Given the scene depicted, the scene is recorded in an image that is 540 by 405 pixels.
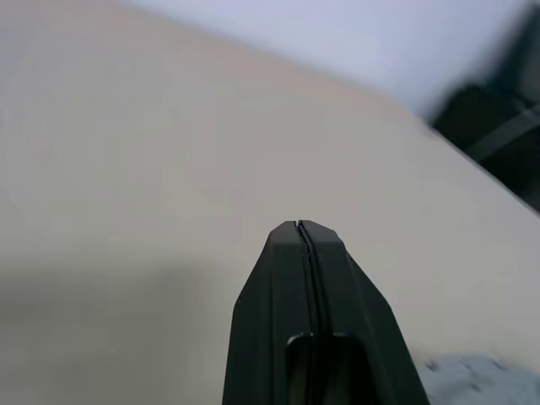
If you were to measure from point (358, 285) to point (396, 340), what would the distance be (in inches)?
0.48

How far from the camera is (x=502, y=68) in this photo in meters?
0.880

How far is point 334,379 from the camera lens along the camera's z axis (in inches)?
2.44

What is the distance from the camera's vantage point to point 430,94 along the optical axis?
34.27 inches

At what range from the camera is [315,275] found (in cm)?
6.7

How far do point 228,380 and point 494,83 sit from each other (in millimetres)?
1103

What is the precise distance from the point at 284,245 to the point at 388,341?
0.028m

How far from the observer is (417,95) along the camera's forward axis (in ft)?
2.833

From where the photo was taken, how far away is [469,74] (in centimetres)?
86.8

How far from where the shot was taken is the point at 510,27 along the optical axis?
2.734ft

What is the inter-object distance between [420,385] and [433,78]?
3.137ft

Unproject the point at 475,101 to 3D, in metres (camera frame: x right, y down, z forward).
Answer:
(0.567, -0.283, 0.907)

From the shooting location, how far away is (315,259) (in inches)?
2.75

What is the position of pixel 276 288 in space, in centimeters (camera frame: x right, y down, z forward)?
(0.1, 1.6, 6.4)

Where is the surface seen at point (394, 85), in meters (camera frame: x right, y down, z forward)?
(0.315, -0.300, 0.838)

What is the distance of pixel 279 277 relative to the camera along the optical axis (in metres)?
0.066
